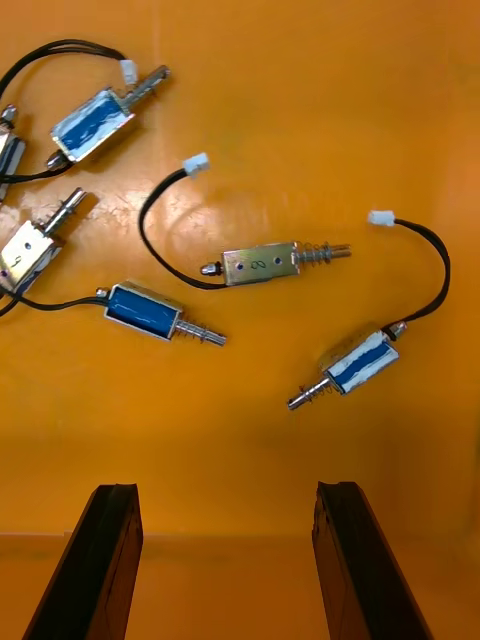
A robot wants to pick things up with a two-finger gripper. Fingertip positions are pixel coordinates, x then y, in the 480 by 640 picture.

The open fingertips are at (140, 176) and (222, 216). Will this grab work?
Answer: Yes

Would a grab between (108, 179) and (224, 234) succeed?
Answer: Yes

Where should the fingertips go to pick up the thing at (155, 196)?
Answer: [[122, 190], [196, 227]]

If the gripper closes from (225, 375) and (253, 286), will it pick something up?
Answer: No

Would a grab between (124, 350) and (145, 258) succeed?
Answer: Yes

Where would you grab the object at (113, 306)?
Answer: [[115, 242], [183, 375]]

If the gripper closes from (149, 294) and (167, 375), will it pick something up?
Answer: No

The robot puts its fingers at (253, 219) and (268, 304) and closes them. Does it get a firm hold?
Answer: Yes

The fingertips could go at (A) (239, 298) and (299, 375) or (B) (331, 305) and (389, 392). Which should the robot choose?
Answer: B

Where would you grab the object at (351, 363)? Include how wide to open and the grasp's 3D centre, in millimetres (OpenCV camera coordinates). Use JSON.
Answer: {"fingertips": [[317, 333], [370, 395]], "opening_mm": 39, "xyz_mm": [51, 24, 176]}

